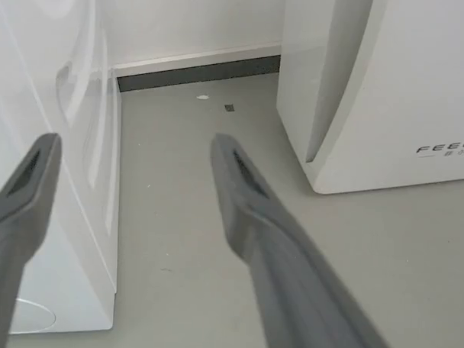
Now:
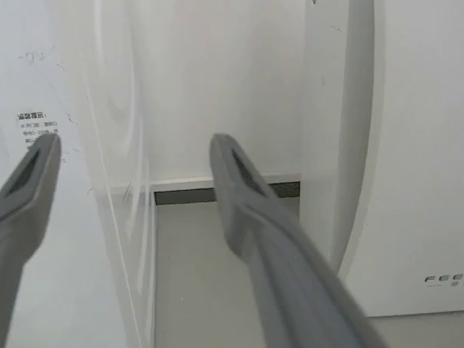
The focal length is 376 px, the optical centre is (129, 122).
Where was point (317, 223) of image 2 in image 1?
[299, 96]
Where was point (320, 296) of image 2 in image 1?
on the gripper
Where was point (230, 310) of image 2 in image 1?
[201, 195]
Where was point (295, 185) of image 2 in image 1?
[274, 59]
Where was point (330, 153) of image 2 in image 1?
[324, 5]
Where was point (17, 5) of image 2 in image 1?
out of view
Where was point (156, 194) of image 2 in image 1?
[120, 79]
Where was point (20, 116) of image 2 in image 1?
out of view
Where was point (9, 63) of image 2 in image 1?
out of view
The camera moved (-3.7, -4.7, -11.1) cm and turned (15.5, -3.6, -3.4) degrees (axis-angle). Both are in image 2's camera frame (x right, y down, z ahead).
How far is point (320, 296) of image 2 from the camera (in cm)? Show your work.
Same point in image 1: it moves with the camera, so can't triangulate
Depth by eye ≈ 6.6 cm
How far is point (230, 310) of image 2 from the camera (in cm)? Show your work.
Same point in image 1: (201, 195)
Lens distortion: small
Corrected for the turn = (201, 195) rotated by (-15.5, 3.6, 3.4) degrees = (226, 317)
Shift in y = 317 - 310 = 7 px, too small to triangulate
Depth by eye ≈ 66.1 cm
